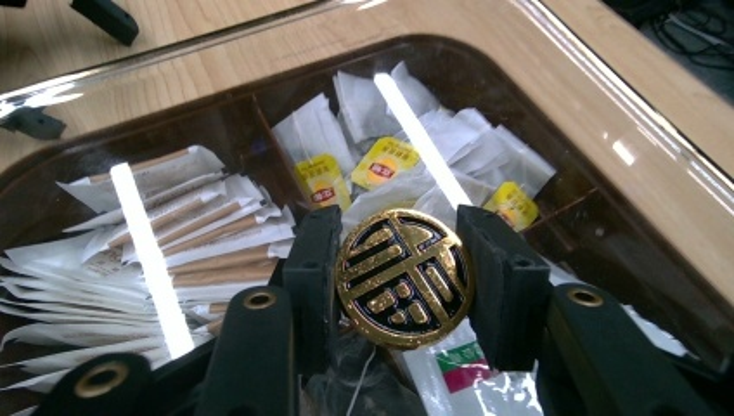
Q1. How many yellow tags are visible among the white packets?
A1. Three yellow tags are visible.

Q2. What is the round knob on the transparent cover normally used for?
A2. Lifting the lid

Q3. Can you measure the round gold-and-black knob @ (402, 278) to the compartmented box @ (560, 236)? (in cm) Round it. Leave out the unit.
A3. 15

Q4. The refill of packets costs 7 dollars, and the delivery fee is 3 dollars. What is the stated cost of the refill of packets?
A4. The refill of packets costs 7 dollars.

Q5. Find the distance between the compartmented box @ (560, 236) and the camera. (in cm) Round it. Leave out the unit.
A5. 20

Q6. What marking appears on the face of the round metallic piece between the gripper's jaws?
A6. It bears a raised gold, character-like design against a black background.

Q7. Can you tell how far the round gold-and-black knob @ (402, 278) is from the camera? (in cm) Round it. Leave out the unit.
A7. 9

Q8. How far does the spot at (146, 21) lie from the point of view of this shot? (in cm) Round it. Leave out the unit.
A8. 30

